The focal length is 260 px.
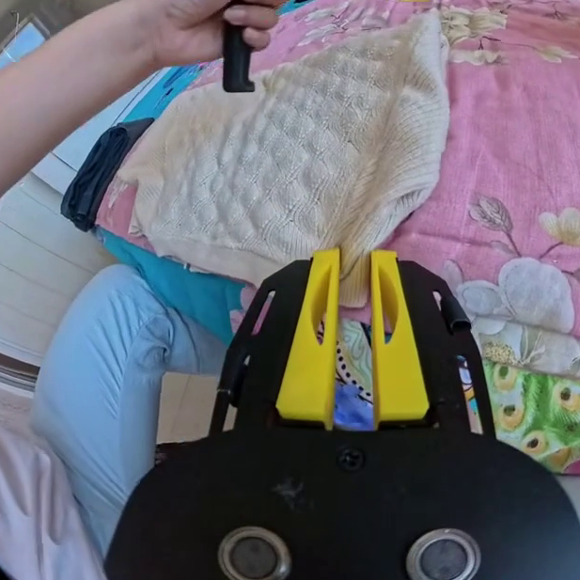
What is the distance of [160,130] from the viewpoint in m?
0.461

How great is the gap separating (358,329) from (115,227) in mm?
676

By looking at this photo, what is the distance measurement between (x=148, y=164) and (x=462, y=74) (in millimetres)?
535

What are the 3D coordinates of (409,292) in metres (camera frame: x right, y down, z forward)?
(0.042, 0.002, 0.087)

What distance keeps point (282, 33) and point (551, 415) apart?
94.2cm

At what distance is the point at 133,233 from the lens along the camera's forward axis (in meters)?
0.474

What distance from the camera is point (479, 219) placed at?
15.6 cm

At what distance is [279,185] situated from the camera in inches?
10.24

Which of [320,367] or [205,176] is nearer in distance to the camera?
[320,367]

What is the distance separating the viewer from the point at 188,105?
1.443 feet

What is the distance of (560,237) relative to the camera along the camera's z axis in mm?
116

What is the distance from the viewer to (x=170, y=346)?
0.563m

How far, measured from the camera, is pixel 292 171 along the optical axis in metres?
0.252

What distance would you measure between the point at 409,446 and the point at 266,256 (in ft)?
0.718

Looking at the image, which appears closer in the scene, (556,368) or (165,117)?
(556,368)

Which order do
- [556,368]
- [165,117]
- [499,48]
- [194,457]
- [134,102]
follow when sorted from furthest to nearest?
1. [134,102]
2. [165,117]
3. [499,48]
4. [556,368]
5. [194,457]

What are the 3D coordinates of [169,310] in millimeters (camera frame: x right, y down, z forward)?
(-259, 49, 553)

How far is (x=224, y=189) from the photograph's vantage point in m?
0.318

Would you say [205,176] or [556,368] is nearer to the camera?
[556,368]

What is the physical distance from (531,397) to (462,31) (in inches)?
20.30

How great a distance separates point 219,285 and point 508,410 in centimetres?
32.5

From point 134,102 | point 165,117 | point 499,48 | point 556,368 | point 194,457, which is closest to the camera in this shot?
point 194,457

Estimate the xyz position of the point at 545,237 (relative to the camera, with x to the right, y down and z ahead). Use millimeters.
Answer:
(176, -31, 123)
